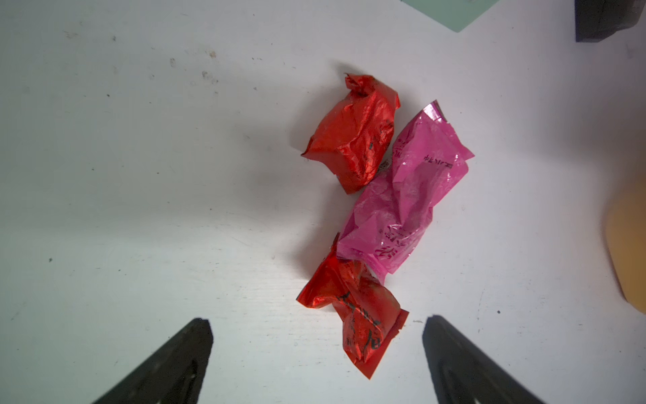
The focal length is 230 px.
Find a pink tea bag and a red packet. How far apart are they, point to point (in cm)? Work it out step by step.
Pink tea bag: at (391, 216), depth: about 15.6 cm
Red packet: at (351, 139), depth: about 15.4 cm
Offset across the image: about 5.7 cm
Depth offset = 15.6 - 15.4 = 0.2 cm
Straight-line distance = sqrt(offset across the image^2 + depth offset^2) = sqrt(5.7^2 + 0.2^2) = 5.7 cm
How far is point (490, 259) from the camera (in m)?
0.220
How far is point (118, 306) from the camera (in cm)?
16.1
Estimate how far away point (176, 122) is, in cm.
16.1
